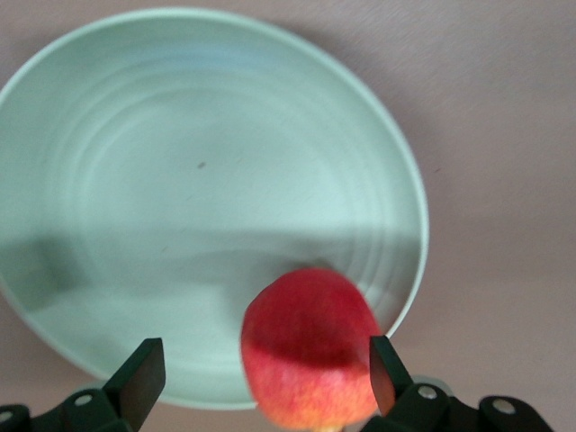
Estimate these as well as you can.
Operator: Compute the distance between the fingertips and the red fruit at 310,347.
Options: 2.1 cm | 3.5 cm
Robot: 2.1 cm
